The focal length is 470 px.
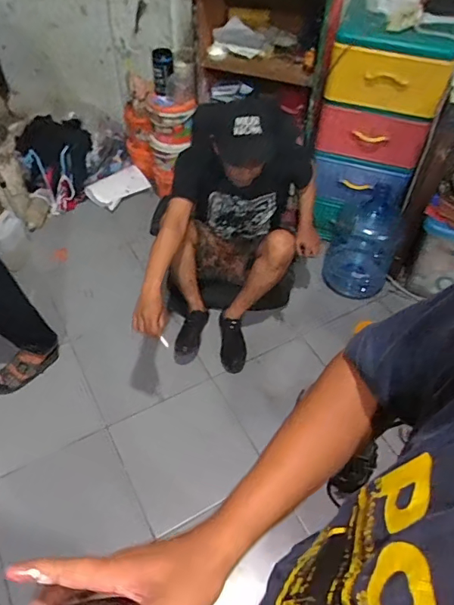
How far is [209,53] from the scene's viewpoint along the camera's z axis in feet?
5.86

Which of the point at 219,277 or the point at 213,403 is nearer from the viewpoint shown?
the point at 213,403

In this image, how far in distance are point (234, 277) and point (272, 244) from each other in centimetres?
33.6

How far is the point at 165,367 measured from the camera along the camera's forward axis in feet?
5.49

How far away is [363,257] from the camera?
1.77 metres

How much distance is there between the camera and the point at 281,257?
1511 mm

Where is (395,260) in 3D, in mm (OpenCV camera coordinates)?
(623, -155, 1745)

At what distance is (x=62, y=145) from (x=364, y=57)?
1.38m

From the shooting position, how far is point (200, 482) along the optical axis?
1.43m

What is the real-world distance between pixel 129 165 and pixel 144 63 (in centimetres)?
46.2

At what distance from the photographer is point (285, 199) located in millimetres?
1834

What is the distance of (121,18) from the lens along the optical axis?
2.11 metres

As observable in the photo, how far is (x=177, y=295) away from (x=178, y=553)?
4.521 feet

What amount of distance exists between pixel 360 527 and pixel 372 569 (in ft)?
0.15

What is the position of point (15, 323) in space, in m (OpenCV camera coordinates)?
(-0.674, 0.066, 1.503)

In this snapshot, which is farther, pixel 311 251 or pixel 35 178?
pixel 35 178

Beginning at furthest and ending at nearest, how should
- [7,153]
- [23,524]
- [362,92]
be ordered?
[7,153]
[362,92]
[23,524]

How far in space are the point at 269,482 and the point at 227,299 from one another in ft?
4.89

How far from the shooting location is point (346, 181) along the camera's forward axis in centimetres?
176.2

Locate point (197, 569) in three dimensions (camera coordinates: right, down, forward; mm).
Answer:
(-21, 190, 335)

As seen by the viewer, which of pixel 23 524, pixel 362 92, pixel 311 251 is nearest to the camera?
pixel 23 524

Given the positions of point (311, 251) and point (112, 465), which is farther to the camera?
point (311, 251)

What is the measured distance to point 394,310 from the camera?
1864 mm
